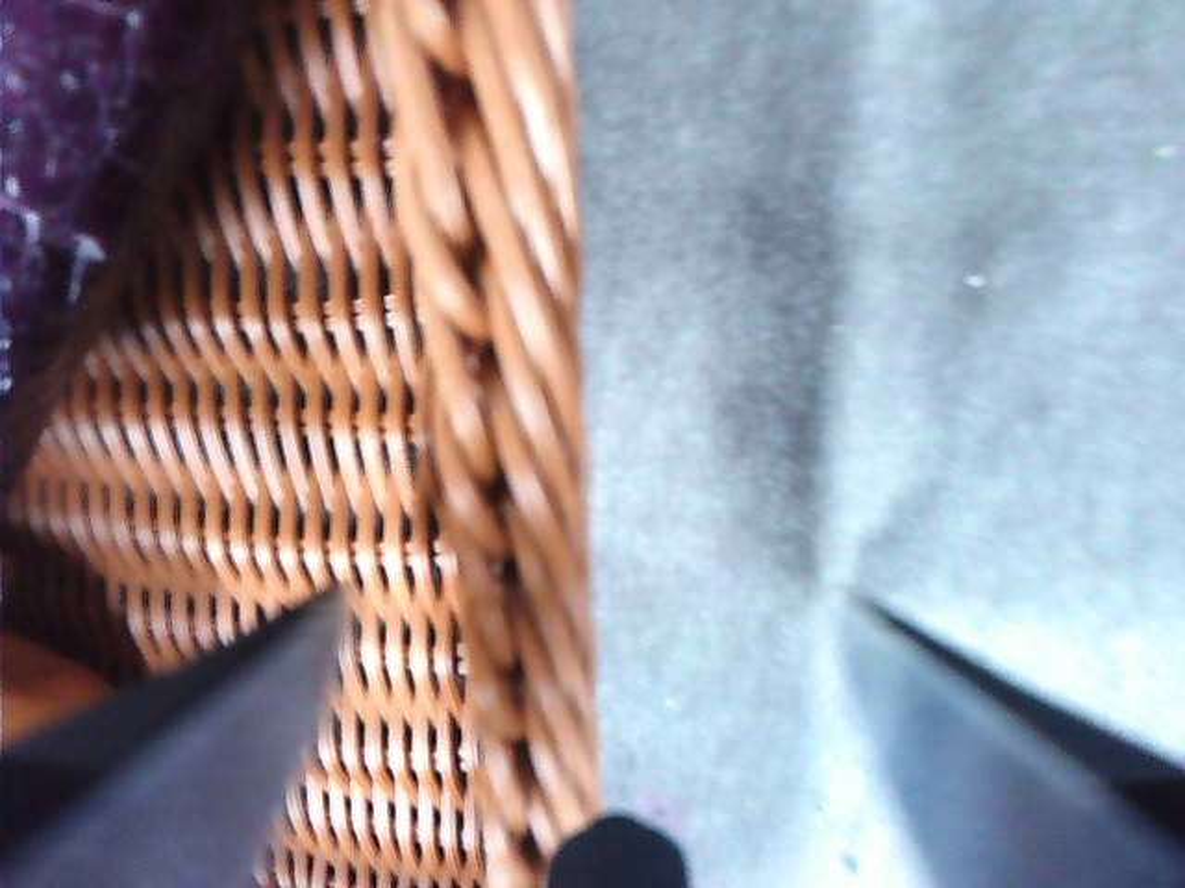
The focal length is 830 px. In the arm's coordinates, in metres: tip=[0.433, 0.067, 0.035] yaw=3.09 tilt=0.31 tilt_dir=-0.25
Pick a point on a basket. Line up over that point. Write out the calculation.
Basket: pixel (326, 396)
Spot straight below the gripper: (646, 541)
Error right in the image ≈ -0.058 m
Error up in the image ≈ 0.025 m
Image right, in the arm's axes = (cos(yaw), sin(yaw)) = (cos(3.09), sin(3.09)) = (-0.999, 0.052)
Image up, in the arm's axes = (-sin(yaw), cos(yaw)) = (-0.052, -0.999)
Move = error right × image right + error up × image up = -0.058 × (-0.999, 0.052) + 0.025 × (-0.052, -0.999) = (0.057, -0.028) m
Target = tip + move = (0.433, 0.067) + (0.057, -0.028) = (0.490, 0.039) m
Length of the move = √(0.057² + (-0.028)²) = 0.064 m
Lined up already (within 0.02 m)? 0.064 ≥ 0.02, so no
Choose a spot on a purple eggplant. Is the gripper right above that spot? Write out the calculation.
Purple eggplant: pixel (113, 84)
Spot straight below the gripper: (646, 541)
Error right in the image ≈ -0.048 m
Error up in the image ≈ 0.074 m
Image right, in the arm's axes = (cos(yaw), sin(yaw)) = (cos(3.09), sin(3.09)) = (-0.999, 0.052)
Image up, in the arm's axes = (-sin(yaw), cos(yaw)) = (-0.052, -0.999)
Move = error right × image right + error up × image up = -0.048 × (-0.999, 0.052) + 0.074 × (-0.052, -0.999) = (0.044, -0.076) m
Target = tip + move = (0.433, 0.067) + (0.044, -0.076) = (0.477, -0.009) m
Length of the move = √(0.044² + (-0.076)²) = 0.088 m
Lined up (within 0.02 m)? 0.088 ≥ 0.02, so no
